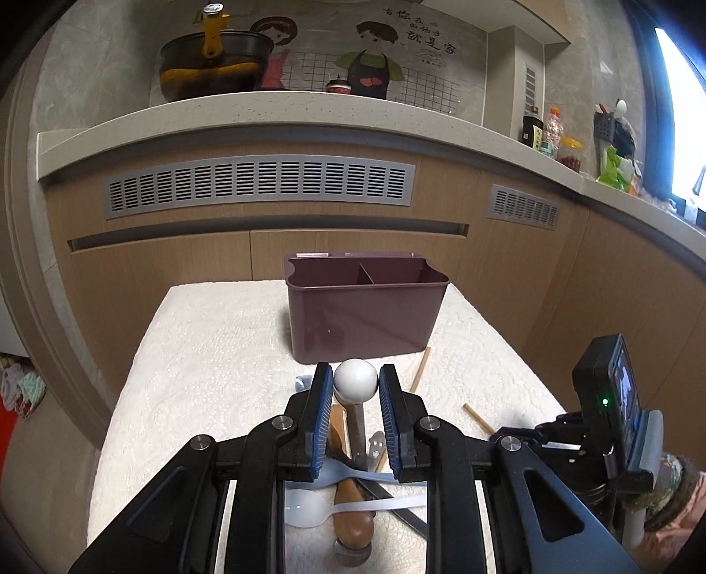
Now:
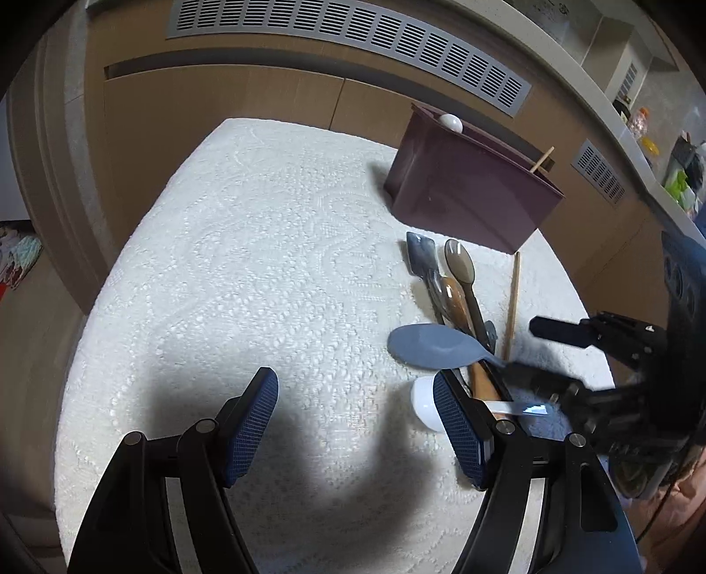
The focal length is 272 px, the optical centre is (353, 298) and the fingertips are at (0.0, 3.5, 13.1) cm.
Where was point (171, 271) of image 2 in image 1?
[142, 433]
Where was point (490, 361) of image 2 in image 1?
[359, 477]
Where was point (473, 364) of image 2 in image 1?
[341, 481]
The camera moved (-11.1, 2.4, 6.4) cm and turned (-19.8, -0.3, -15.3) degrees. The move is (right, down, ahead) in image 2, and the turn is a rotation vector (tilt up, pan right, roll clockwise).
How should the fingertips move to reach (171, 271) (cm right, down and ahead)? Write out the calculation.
Match in image 1: (142, 433)
Lens distortion: too large to triangulate
Depth by eye ≈ 14.7 cm
Right of the camera ≈ -11.8 cm
Down from the camera ≈ -1.8 cm
From the fingertips = (right, down, depth) - fingertips = (-11.8, -1.8, 14.7) - (0.0, 3.5, 13.1) = (-11.8, -5.3, 1.6) cm
Is that point where the fingertips would close? no
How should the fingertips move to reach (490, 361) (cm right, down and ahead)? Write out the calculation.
Match in image 1: (359, 477)
Lens distortion: too large to triangulate
Depth by eye ≈ 16.4 cm
Right of the camera ≈ 9.3 cm
Down from the camera ≈ 4.3 cm
From the fingertips = (right, down, depth) - fingertips = (9.3, 4.3, 16.4) - (0.0, 3.5, 13.1) = (9.3, 0.8, 3.3) cm
Is that point where the fingertips would close? no
